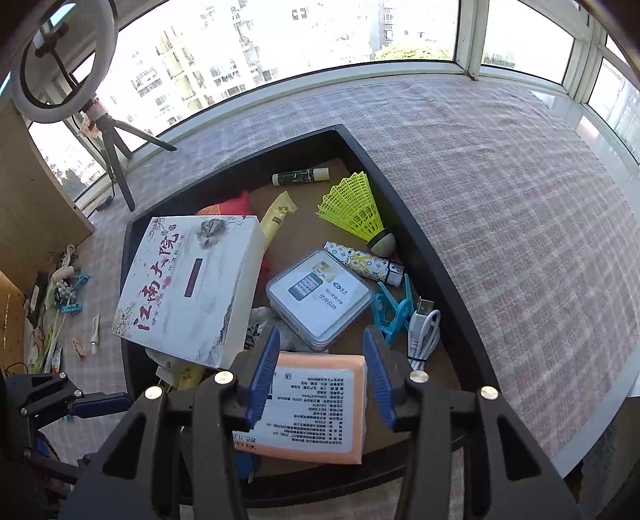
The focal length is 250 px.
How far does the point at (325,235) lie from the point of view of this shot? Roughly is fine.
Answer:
10 in
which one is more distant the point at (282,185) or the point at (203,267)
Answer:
the point at (282,185)
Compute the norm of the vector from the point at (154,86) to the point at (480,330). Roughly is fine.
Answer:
25 in
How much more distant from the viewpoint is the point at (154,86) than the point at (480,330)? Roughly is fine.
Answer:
4 in
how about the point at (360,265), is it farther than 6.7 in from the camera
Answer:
yes
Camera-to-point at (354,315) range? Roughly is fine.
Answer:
7 in
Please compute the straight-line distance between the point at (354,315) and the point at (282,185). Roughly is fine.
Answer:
7 in
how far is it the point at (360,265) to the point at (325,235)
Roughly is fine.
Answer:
2 in
